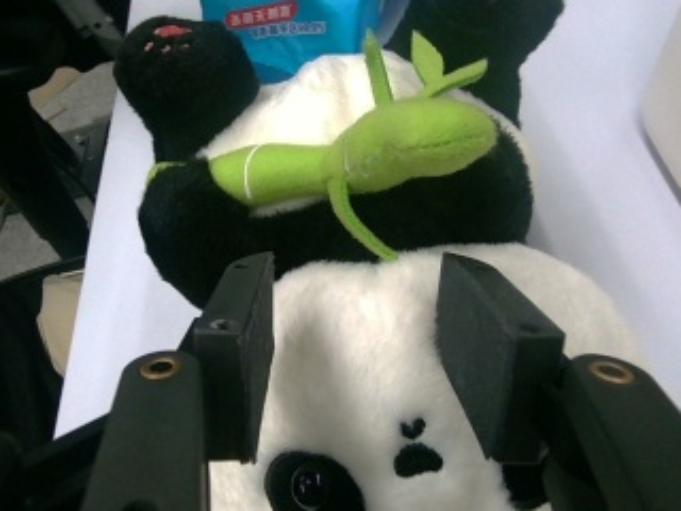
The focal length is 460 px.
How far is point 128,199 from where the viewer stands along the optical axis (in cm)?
29.4

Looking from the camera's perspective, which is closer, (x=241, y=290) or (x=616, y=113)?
(x=241, y=290)

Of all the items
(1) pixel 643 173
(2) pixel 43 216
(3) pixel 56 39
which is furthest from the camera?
(2) pixel 43 216

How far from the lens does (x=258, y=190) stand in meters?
0.140

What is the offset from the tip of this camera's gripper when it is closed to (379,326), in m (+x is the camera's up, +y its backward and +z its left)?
(-0.012, -0.011, -0.009)

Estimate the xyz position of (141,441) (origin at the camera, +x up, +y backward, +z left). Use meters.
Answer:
(-0.022, -0.053, 0.024)

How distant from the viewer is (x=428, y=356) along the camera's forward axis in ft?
0.353

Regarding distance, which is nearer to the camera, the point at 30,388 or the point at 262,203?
the point at 262,203

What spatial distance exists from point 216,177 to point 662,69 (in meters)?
0.229

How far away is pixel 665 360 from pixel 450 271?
15.5 cm

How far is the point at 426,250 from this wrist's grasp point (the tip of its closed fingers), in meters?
0.037

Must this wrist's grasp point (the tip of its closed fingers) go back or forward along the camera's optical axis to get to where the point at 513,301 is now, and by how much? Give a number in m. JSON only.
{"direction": "back", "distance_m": 0.033}

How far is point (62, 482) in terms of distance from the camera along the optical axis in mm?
60

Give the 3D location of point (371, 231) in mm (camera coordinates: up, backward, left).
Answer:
(7, -136, -9)

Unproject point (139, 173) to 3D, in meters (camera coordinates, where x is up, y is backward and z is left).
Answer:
(0.056, -0.305, 0.136)

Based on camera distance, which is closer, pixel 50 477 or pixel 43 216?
pixel 50 477

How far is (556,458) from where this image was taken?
2.70 inches

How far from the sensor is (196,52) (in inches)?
6.78

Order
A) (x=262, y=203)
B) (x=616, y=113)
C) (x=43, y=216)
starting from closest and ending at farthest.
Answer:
(x=262, y=203), (x=616, y=113), (x=43, y=216)

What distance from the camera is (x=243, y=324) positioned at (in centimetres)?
7.4

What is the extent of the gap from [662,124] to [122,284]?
0.304 meters

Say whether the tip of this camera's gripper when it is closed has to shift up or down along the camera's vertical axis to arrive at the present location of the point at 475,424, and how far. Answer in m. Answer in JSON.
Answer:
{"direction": "down", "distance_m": 0.023}

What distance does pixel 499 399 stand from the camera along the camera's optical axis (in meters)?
0.073

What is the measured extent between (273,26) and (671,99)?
0.221m

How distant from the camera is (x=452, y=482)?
0.122m

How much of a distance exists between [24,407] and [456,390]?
0.349m

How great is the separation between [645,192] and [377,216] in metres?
0.178
